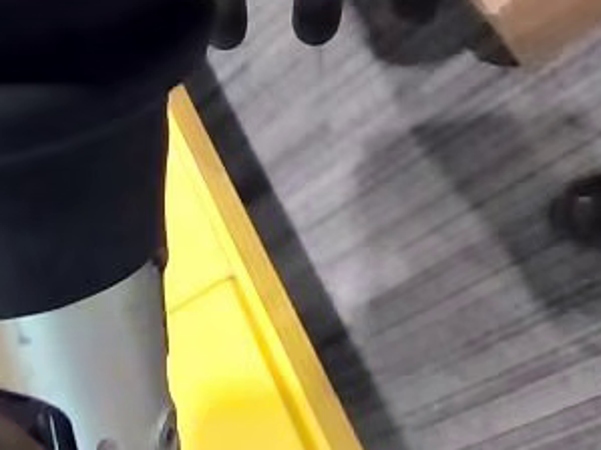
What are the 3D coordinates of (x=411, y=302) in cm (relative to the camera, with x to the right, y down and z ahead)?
(11.2, 7.8, 65.7)

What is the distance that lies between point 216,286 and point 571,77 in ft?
1.240

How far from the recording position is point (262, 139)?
725 millimetres

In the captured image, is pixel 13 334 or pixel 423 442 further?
pixel 423 442

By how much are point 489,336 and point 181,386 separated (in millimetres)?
301

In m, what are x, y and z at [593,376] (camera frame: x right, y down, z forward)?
(0.257, 0.132, 0.590)

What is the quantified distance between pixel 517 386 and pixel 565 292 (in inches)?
3.97

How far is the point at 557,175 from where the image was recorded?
59.3 cm

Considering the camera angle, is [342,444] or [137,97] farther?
[342,444]

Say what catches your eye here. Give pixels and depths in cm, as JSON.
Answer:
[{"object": "grey floor", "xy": [503, 332], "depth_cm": 62.1}]

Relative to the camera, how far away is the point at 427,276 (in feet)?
2.131

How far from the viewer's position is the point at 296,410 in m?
0.491

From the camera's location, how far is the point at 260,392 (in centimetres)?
49.6

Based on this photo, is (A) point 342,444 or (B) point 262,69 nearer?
(A) point 342,444

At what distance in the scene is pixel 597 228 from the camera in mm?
573

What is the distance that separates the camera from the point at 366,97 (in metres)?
0.668

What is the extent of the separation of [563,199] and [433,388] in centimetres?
22.5

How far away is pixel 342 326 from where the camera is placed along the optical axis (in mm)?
691
